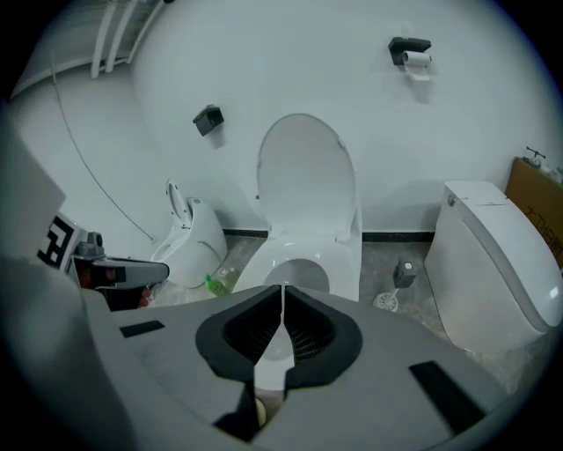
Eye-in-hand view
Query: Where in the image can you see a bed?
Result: Not in view
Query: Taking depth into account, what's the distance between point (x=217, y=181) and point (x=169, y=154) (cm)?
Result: 72.4 cm
